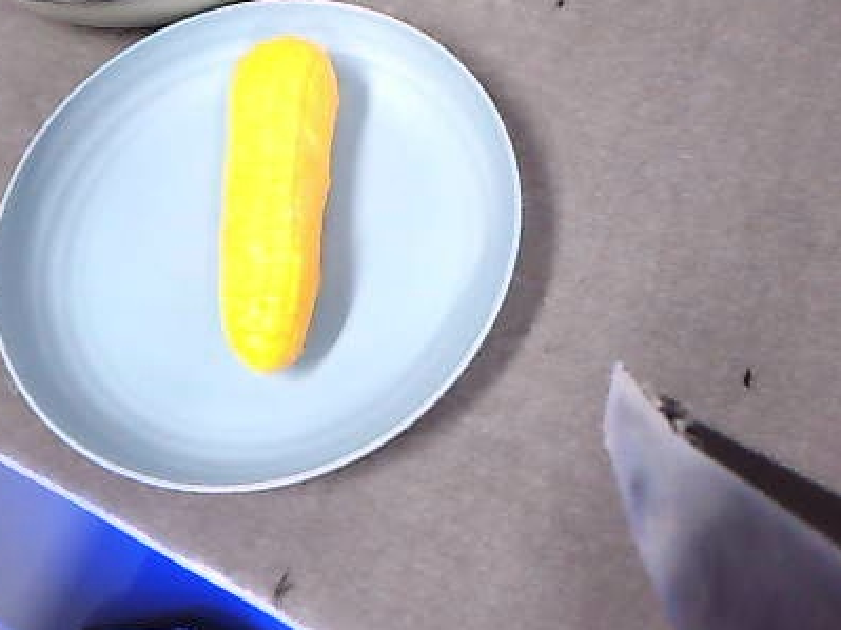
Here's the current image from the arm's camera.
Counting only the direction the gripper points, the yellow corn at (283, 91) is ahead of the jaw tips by 234 mm.
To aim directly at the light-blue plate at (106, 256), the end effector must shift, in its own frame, down.
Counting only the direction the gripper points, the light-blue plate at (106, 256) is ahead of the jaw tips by 237 mm.
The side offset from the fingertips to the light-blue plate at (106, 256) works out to 73 mm left.
